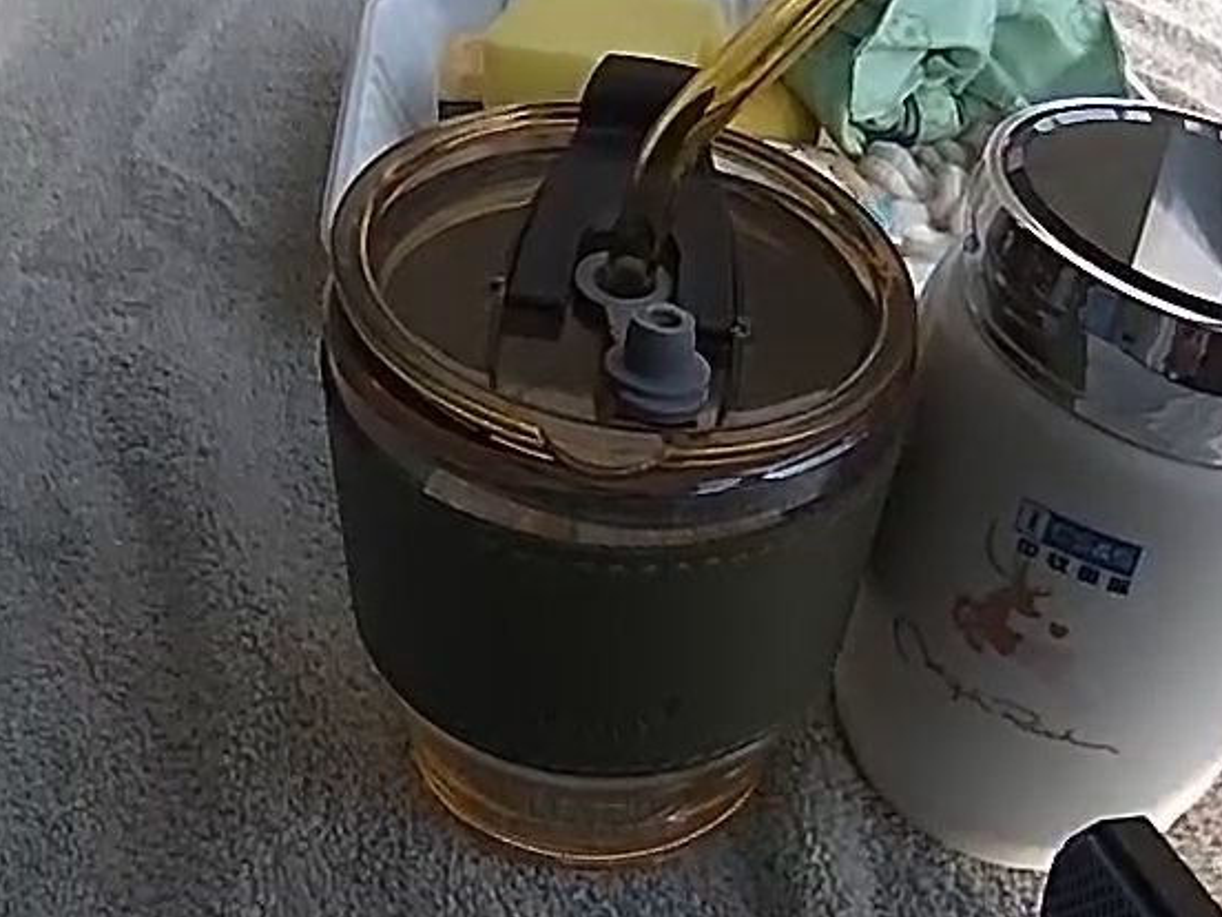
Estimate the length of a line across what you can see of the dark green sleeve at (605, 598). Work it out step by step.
Actual size ≈ 7.6 cm
Opposite edges: (349, 567), (841, 627)
Apparent size = √((841 - 349)² + (627 - 567)²) = 496 px
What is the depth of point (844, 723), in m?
0.254
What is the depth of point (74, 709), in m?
0.267
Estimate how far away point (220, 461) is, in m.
0.325
